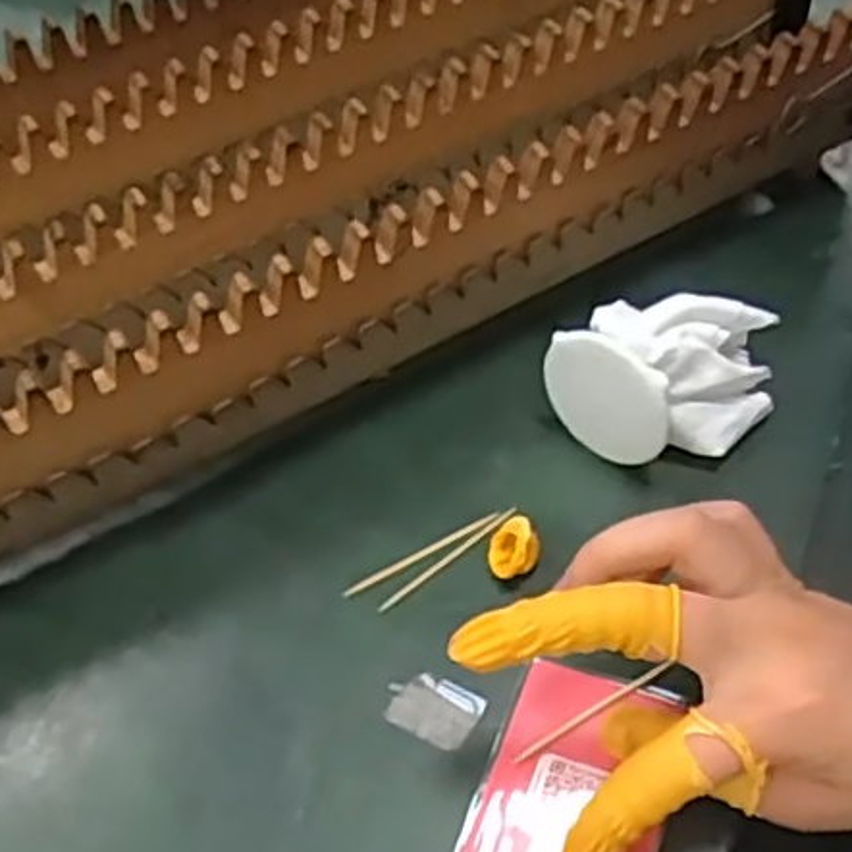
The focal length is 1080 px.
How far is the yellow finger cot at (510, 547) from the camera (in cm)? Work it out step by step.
Edge pixels: (513, 514), (513, 579)
Physical size ≈ 2.3 cm
Size in pixels = 579 - 514 = 65 px
Distance from the camera = focal length × physical size / size in pixels = 1080 × 2.3 / 65 = 38.2 cm
